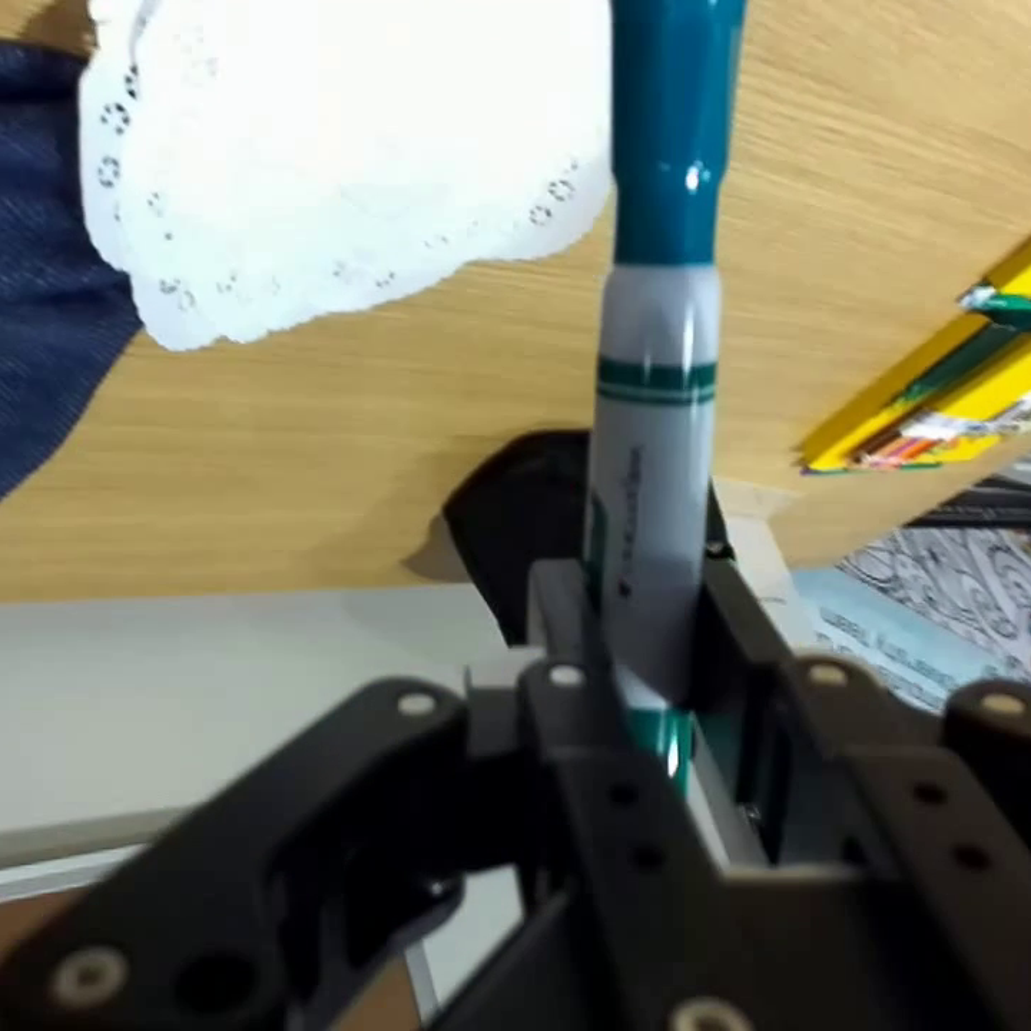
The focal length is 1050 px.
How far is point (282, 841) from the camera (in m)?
0.10
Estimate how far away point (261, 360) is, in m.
0.58
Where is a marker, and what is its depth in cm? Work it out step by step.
Position in the image: (665, 460)
Endpoints: (597, 388), (714, 394)
Apparent size = √((714 - 597)² + (394 - 388)²) = 117 px
Real size ≈ 1.6 cm
Depth = focal length · real size / apparent size = 1050 · 1.6 / 117 = 14.4 cm
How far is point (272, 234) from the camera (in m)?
0.47
